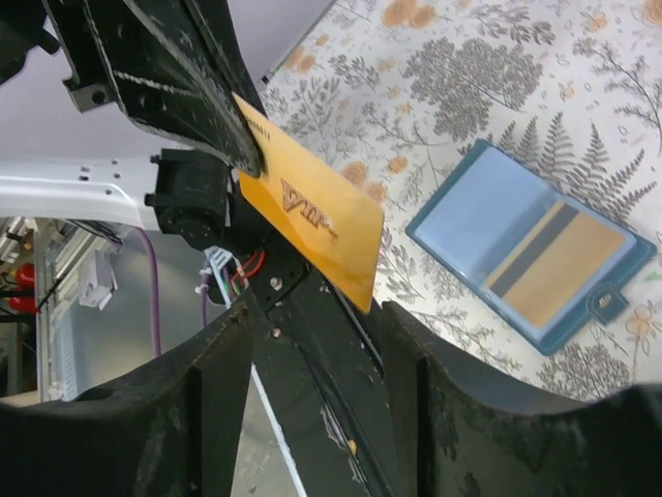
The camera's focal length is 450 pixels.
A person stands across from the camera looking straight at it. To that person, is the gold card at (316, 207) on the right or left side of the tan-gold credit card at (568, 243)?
right
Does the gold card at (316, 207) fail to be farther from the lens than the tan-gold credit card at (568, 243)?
yes
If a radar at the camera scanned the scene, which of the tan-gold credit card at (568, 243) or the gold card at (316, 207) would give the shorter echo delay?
the gold card
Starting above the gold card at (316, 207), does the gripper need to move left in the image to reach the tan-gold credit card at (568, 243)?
no
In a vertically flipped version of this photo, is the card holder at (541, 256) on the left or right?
right
